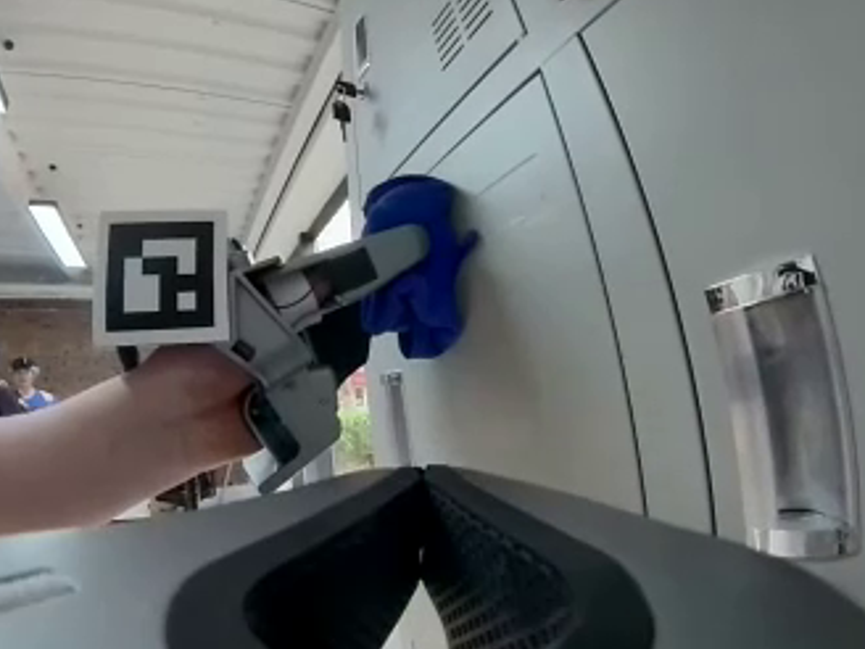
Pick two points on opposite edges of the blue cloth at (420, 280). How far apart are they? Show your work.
Actual size ~ 12.2 cm
Edge pixels: (418, 357), (423, 178)
Apparent size = sqrt((423 - 418)**2 + (357 - 178)**2) = 179 px
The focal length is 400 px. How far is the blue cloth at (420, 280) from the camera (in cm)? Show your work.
Distance from the camera = focal length * actual size / apparent size = 400 * 12.2 / 179 = 27.3 cm
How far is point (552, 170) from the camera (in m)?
0.21
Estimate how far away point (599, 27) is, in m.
0.18
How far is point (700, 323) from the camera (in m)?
0.14
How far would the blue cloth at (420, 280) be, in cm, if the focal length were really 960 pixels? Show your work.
Distance from the camera = focal length * actual size / apparent size = 960 * 12.2 / 179 = 65.4 cm
